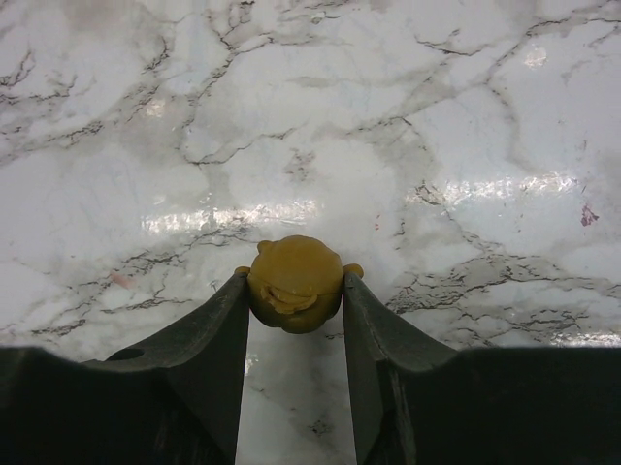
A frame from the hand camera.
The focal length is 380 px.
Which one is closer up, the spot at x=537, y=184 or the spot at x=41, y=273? the spot at x=537, y=184
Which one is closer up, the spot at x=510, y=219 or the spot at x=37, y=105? the spot at x=510, y=219
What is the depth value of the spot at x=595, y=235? 16.4 cm
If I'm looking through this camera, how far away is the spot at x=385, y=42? 18.2 cm
